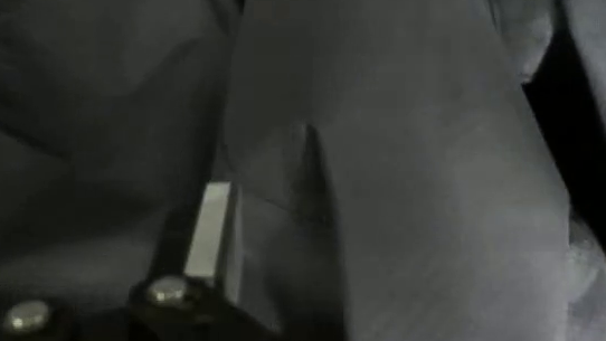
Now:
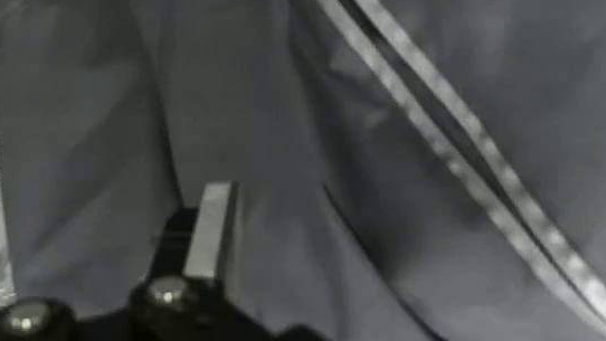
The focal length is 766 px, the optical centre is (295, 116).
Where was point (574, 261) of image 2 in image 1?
out of view
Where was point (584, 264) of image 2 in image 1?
out of view
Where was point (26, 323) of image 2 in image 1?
on the gripper
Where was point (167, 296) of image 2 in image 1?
on the gripper
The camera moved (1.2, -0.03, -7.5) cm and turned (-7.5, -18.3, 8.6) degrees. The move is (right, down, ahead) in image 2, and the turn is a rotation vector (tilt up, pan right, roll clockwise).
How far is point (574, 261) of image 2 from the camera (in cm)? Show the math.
Same point in image 1: out of view, so can't triangulate
Estimated depth ~ 23.0 cm
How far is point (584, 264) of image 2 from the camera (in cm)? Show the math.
Same point in image 1: out of view, so can't triangulate
Estimated depth ~ 23.1 cm
